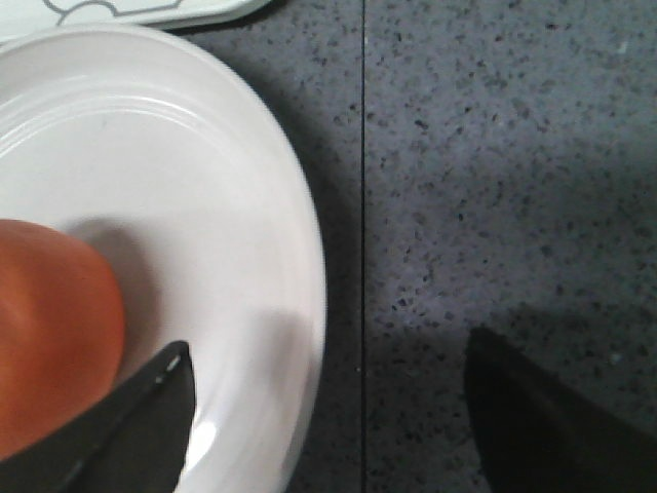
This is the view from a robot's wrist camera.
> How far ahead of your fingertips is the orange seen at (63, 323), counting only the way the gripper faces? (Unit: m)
~0.019 m
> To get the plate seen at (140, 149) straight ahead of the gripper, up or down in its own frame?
Up
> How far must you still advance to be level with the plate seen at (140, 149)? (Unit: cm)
~8.6 cm
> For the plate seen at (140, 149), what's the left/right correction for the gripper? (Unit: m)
Left 0.071 m
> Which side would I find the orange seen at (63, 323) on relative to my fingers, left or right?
Left
